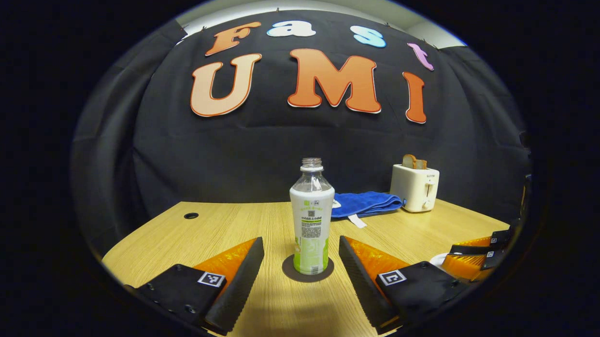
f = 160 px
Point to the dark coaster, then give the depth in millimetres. (304,278), 186 millimetres
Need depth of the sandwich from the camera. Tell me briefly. I can't see the sandwich here.
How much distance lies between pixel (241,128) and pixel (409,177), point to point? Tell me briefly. Estimated: 602 millimetres.
